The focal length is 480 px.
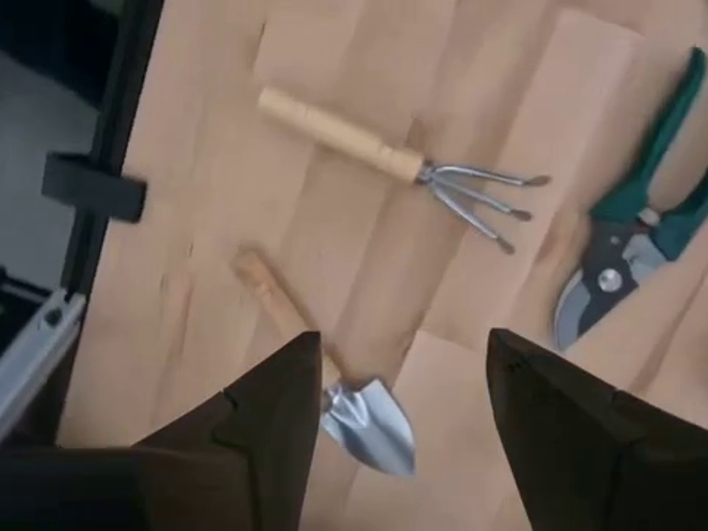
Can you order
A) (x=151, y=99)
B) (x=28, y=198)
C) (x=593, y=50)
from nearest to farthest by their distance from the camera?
(x=593, y=50), (x=151, y=99), (x=28, y=198)

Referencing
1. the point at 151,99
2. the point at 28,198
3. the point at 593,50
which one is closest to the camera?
the point at 593,50

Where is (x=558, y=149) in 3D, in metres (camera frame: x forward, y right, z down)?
(0.256, 0.111, -0.063)

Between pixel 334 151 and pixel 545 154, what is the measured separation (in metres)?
0.115

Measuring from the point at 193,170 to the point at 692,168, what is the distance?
27.5 cm

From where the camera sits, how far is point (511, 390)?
90 mm

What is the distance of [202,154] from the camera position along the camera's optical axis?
0.275 metres

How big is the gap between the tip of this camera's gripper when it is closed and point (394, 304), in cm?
17.2

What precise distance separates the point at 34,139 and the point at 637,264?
13.93 inches

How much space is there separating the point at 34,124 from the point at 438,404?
0.972ft

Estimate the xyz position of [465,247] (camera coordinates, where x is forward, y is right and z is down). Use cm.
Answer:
(27.0, 6.3, -1.0)

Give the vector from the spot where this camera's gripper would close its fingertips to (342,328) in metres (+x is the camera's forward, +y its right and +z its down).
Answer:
(0.178, -0.019, 0.018)

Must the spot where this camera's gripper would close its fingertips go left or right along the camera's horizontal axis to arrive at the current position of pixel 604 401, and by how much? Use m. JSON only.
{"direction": "right", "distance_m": 0.025}

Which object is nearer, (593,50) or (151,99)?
(593,50)

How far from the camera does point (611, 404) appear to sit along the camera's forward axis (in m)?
0.069

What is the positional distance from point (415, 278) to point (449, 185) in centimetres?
5.6

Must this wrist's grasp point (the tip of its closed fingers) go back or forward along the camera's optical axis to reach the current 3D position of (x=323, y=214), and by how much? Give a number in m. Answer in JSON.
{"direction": "forward", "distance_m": 0.166}

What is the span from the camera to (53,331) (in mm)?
288

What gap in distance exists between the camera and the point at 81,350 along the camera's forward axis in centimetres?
30.6

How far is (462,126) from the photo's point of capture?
25.9 centimetres

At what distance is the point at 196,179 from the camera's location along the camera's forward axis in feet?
0.913

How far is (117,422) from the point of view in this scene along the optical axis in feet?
1.028

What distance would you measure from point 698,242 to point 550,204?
0.084 metres

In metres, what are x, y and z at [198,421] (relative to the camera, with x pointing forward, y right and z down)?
(0.063, -0.021, 0.021)

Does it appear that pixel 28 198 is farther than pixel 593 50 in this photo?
Yes

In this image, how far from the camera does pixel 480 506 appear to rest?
0.985ft
